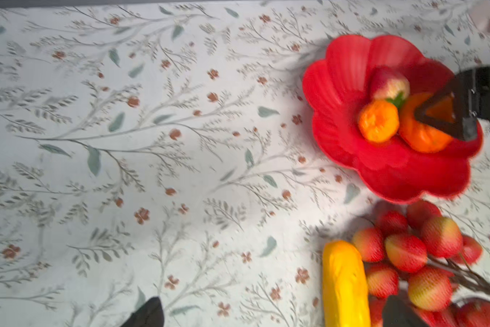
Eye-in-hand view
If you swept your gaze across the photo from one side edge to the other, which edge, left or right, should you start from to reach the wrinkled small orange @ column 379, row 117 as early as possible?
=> right
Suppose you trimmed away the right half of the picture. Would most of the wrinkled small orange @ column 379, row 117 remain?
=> no
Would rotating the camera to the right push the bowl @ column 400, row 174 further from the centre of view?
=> no
